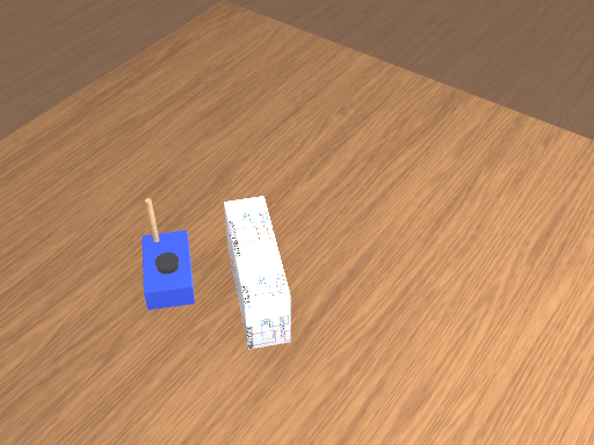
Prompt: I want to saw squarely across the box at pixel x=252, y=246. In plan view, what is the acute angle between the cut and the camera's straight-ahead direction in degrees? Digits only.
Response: 78

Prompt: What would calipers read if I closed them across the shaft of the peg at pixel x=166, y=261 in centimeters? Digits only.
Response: 2.4

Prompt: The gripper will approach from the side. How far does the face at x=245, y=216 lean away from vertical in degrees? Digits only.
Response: 90

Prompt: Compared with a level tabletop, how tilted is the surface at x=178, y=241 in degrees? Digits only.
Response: 0

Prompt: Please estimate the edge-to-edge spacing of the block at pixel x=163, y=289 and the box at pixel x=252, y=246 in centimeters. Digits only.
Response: 4.1

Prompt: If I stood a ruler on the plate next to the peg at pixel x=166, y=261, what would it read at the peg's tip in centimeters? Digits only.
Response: 0.6

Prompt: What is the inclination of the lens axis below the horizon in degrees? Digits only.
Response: 46

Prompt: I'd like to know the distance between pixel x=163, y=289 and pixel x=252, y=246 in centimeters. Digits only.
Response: 10.2

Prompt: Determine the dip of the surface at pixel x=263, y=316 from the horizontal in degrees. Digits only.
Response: 90

